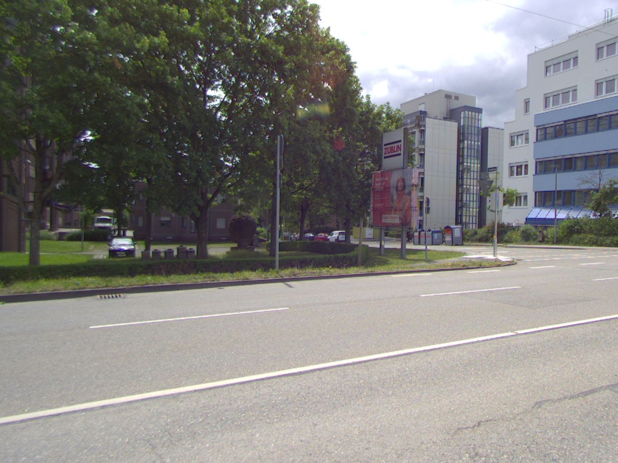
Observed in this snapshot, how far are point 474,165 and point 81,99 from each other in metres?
67.0

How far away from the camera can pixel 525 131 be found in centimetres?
5195

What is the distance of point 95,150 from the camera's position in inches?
592

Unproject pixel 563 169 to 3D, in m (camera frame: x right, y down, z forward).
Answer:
(27.56, -6.49, 46.51)

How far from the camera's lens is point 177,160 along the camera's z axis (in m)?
18.8

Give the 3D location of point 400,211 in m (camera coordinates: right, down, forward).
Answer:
(4.89, -0.99, 23.61)

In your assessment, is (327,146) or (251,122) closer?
(251,122)

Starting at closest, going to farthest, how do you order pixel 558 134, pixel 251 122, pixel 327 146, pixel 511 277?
pixel 511 277, pixel 251 122, pixel 327 146, pixel 558 134

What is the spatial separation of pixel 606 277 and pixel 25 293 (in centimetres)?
1357

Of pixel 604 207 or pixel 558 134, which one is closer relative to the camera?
pixel 604 207

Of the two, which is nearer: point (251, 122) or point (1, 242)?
point (251, 122)

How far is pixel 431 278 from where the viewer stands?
38.6 ft

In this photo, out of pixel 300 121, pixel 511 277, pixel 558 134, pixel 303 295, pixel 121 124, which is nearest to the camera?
pixel 303 295

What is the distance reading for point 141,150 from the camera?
1565cm

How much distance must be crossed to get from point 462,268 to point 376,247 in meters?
13.8

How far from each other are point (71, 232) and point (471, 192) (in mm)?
56077

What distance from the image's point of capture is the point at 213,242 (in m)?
47.7

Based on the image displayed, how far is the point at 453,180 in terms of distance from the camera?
2842 inches

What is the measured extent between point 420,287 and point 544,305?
2.93 metres

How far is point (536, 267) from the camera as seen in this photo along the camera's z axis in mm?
14350

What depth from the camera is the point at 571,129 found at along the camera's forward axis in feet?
150

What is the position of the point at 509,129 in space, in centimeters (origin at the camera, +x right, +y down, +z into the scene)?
(2518, -1236, 5440)

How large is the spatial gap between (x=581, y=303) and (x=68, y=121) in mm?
14952
